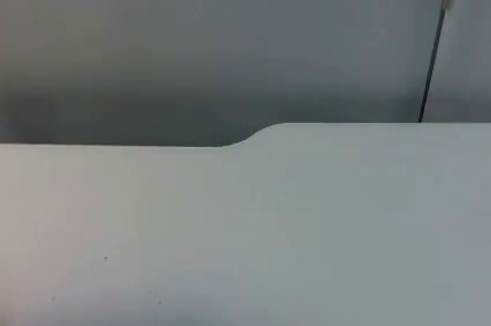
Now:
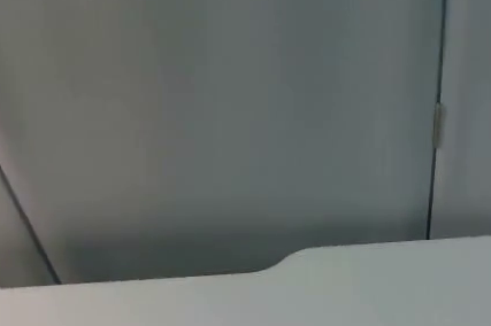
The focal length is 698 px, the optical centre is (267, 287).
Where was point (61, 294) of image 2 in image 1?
out of view
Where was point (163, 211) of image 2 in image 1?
[116, 65]
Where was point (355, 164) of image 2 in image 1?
[347, 24]
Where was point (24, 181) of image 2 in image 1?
out of view
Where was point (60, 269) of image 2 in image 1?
out of view
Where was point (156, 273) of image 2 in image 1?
[107, 140]
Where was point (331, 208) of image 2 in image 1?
[314, 77]
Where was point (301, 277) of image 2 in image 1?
[273, 156]
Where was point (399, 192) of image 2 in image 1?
[394, 63]
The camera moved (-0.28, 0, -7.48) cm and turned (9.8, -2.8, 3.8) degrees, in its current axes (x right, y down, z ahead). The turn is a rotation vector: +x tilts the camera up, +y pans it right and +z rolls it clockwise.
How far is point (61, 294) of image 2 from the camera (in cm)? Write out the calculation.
Match in image 1: out of view, so can't triangulate
Estimated depth ~ 69.4 cm
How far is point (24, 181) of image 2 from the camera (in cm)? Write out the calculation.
Match in image 1: out of view, so can't triangulate
Estimated depth ~ 65.8 cm
